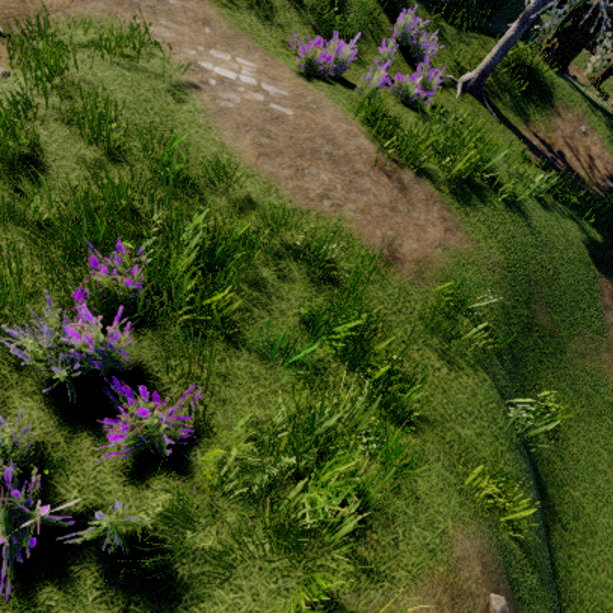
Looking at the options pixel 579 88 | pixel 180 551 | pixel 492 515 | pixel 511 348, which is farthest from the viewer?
pixel 579 88

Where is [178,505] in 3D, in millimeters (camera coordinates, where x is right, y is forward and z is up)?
(-878, 3247, -1383)

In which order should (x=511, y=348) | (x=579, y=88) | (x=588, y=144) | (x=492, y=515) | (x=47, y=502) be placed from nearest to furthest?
(x=47, y=502)
(x=492, y=515)
(x=511, y=348)
(x=588, y=144)
(x=579, y=88)

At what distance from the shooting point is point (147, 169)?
550 cm

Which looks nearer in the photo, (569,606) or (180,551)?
(180,551)

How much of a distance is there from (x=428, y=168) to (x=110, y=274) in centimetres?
520

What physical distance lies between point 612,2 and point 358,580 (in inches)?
665

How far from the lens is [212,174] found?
5343 mm

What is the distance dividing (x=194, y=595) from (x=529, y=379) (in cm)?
558

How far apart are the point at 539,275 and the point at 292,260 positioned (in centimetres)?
462

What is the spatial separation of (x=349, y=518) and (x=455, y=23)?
12.0 m

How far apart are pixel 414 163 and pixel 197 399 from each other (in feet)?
17.7

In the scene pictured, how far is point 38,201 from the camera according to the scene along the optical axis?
4.61 m

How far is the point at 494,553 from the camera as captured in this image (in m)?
3.85

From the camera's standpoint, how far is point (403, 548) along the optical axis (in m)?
3.40

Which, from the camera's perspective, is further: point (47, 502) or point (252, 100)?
point (252, 100)

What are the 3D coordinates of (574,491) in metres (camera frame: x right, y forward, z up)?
(3.78, 6.41, -2.62)

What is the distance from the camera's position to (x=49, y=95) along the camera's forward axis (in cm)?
576

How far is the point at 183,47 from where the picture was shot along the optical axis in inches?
302

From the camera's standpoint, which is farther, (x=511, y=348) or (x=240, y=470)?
(x=511, y=348)

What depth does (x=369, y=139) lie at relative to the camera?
7.45 metres

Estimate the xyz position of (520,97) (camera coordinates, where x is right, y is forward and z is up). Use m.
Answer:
(5.00, 11.63, 4.79)

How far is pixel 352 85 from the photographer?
891cm
